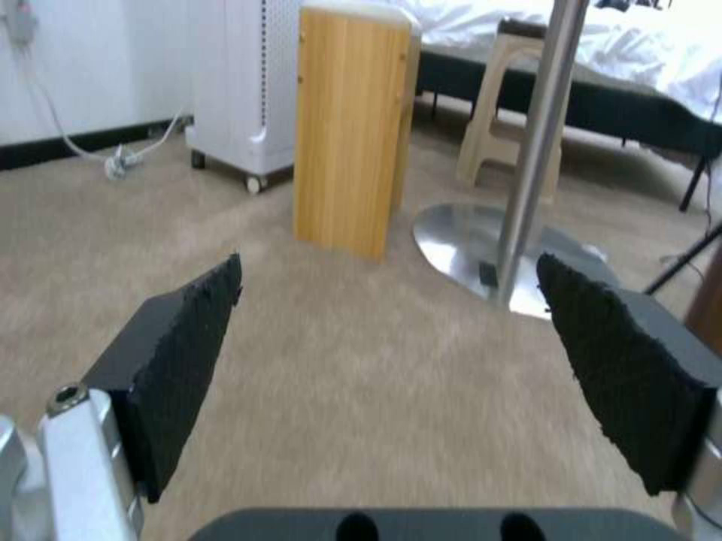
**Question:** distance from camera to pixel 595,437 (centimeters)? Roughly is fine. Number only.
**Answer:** 55

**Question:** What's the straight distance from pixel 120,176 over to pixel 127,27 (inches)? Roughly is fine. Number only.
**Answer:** 17

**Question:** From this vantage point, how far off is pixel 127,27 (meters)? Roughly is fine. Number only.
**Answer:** 1.21

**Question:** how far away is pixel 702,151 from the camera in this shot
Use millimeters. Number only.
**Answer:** 1522

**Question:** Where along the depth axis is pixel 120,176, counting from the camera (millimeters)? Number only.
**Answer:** 1061

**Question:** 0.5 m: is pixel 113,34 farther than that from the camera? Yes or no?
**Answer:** yes

